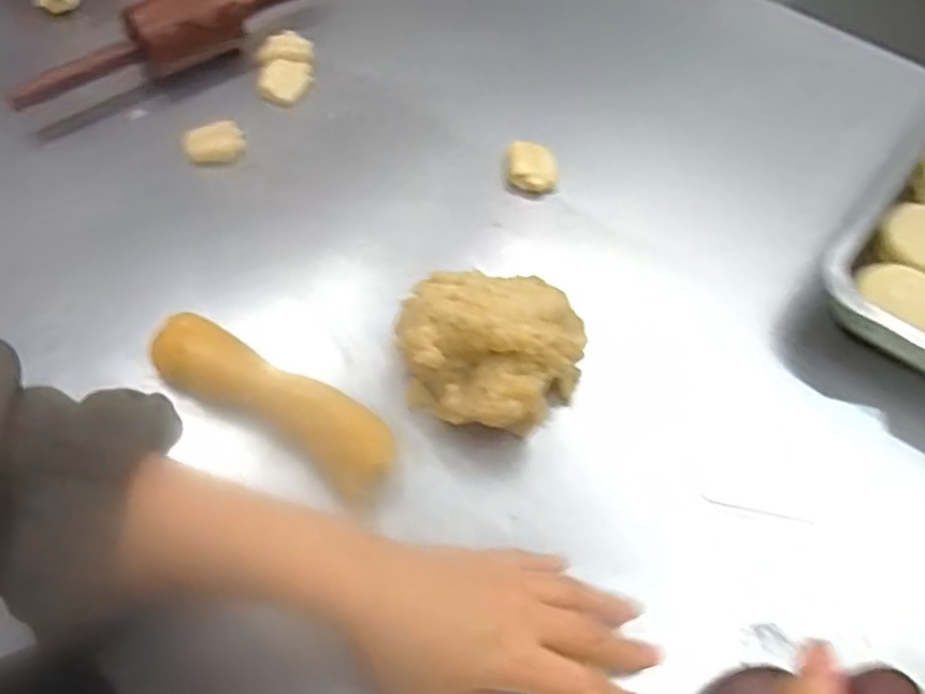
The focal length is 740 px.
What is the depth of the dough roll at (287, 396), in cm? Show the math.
Edge pixels: (158, 328), (388, 476)
True size ~ 16.8 cm
Size in pixels = sqrt((388 - 158)**2 + (476 - 328)**2) = 274 px
Distance from the camera = focal length * true size / size in pixels = 740 * 16.8 / 274 = 45.4 cm
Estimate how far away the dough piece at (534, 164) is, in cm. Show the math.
Edge pixels: (531, 141), (531, 195)
True size ~ 4.2 cm
Size in pixels = 195 - 141 = 54 px
Distance from the camera = focal length * true size / size in pixels = 740 * 4.2 / 54 = 57.6 cm
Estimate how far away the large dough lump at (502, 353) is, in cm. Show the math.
Edge pixels: (394, 343), (587, 343)
True size ~ 12.0 cm
Size in pixels = 587 - 394 = 193 px
Distance from the camera = focal length * true size / size in pixels = 740 * 12.0 / 193 = 46.0 cm
